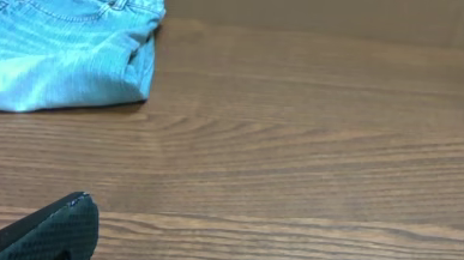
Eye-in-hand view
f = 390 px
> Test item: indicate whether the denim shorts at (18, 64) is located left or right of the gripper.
left
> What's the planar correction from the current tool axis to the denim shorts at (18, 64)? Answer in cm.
25.5 left, 7.8 down
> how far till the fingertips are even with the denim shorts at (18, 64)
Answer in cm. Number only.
26.6
